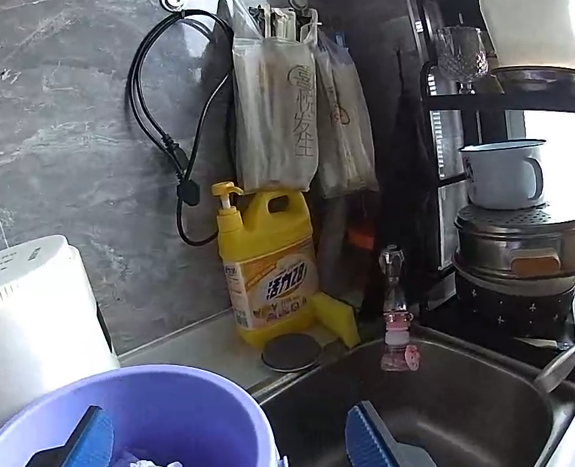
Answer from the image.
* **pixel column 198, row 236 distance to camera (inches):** 22.6
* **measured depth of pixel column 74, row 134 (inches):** 18.2
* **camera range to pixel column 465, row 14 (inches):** 22.0
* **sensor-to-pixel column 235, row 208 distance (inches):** 21.6
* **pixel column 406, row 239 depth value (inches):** 24.9
